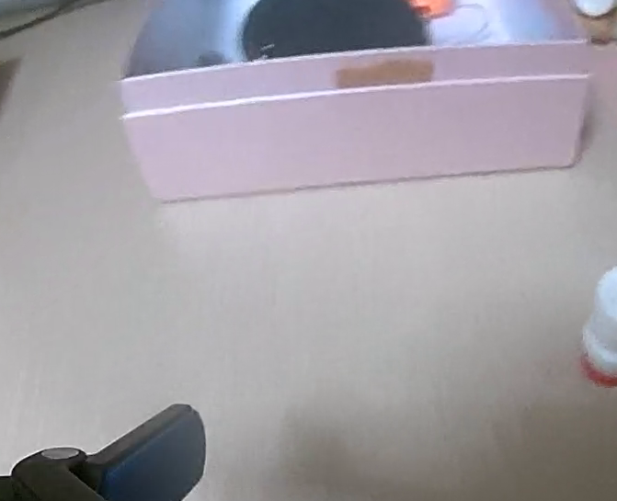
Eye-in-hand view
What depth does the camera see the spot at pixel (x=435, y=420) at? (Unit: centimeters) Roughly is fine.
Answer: 23 centimeters.
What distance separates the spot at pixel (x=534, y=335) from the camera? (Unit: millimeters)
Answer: 243 millimeters.
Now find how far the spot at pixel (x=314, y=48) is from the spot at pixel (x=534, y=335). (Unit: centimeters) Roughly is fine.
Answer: 15 centimeters.
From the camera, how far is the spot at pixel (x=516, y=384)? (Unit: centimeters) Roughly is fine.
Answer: 23 centimeters.
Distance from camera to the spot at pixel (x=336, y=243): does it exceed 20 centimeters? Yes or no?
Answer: Yes.
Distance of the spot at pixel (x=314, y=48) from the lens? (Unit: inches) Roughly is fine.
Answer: 12 inches.
